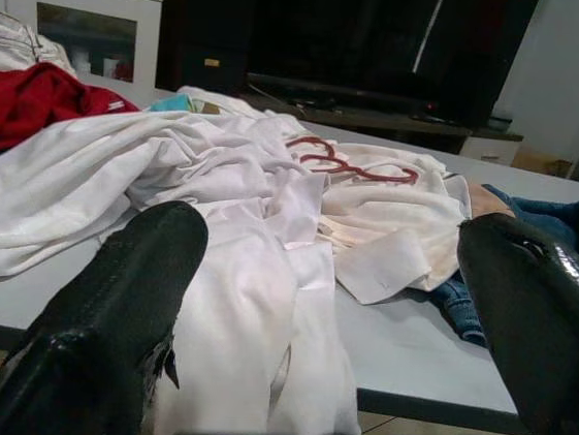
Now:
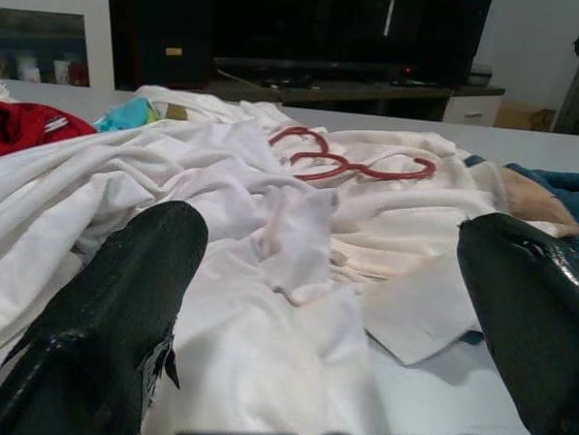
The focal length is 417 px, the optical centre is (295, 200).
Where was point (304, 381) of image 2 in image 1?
[283, 285]
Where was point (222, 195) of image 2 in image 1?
[242, 167]
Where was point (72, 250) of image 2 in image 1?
[124, 193]
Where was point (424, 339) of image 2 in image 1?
[378, 288]
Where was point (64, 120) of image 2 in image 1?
[121, 103]
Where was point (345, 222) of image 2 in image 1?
[335, 206]
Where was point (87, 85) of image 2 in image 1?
[131, 81]
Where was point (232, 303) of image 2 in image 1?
[240, 232]
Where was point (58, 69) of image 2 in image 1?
[106, 66]
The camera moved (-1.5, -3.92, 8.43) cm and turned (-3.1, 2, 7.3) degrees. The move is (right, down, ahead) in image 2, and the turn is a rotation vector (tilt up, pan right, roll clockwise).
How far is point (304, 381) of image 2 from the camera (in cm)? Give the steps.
Same point in image 1: (283, 285)
Lens distortion: small
Without the rotation = (283, 285) rotated by (3.1, -2, -7.3) degrees = (278, 264)
Disparity in y = 264 - 381 = -117 px
Pixels from centre = 264 - 200 = 64 px
Depth = (focal length * move down - pixels from centre * move ahead) / disparity = (417 * (-3.92) - 64 * 8.43) / (-117) = (-1634.64 - 539.52) / (-117) = -2174.16 / (-117) = 18.6 cm
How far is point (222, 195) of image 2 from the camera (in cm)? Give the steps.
Same point in image 1: (242, 167)
Lens distortion: small
Without the rotation = (242, 167) rotated by (3.1, -2, -7.3) degrees = (222, 152)
Disparity in y = 152 - 195 = -43 px
Pixels from centre = 152 - 200 = -48 px
Depth = (focal length * move down - pixels from centre * move ahead) / disparity = (417 * (-3.92) - (-48) * 8.43) / (-43) = (-1634.64 - (-404.64)) / (-43) = -1230 / (-43) = 28.6 cm
